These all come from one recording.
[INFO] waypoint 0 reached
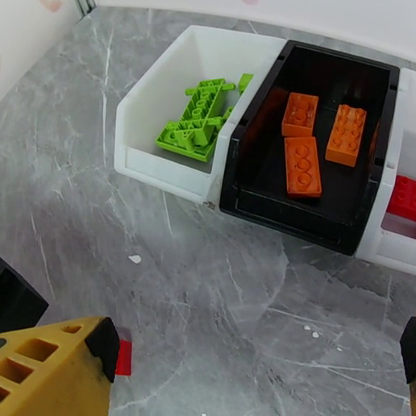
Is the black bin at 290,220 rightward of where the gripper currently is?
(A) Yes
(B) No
A
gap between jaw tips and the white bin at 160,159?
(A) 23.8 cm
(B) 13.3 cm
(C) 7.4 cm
A
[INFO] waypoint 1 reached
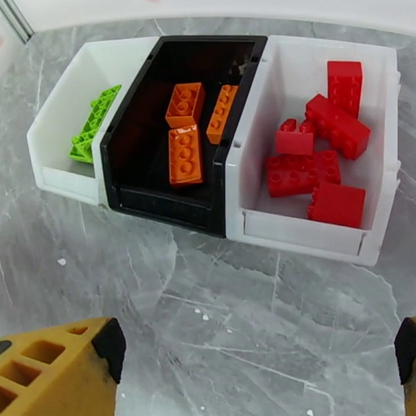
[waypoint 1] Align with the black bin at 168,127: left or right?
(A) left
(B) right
A
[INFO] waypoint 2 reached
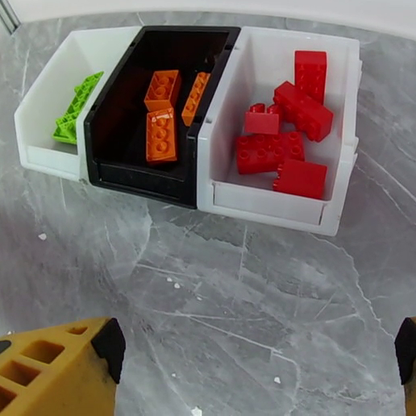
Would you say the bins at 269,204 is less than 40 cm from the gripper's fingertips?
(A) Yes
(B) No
A
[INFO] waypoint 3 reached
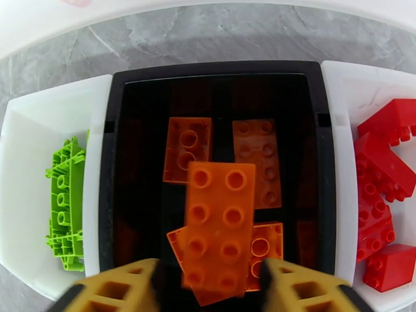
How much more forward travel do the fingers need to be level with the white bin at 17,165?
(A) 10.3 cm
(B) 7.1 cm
B
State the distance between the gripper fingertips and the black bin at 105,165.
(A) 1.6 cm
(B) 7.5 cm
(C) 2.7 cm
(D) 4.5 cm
B
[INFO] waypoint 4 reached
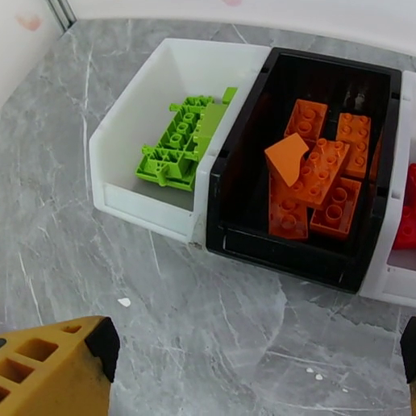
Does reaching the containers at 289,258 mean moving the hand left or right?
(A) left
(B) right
B
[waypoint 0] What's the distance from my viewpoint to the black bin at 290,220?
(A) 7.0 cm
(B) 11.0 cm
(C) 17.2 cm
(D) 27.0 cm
D
